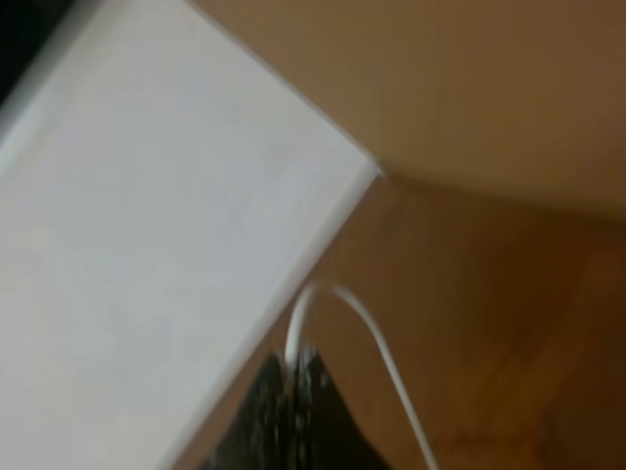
Query: depth from camera for the spot at pixel (269,233)
Result: 21.4 inches
Query: how far is the spot at pixel (85,341) from the spot at pixel (461,33) in real life
Result: 18.6 inches
Query: Give me the depth of the spot at pixel (85,341).
Result: 18.3 inches
Query: Which sits further from the lens, the spot at pixel (609,342) or the spot at pixel (524,48)?
Result: The spot at pixel (609,342)
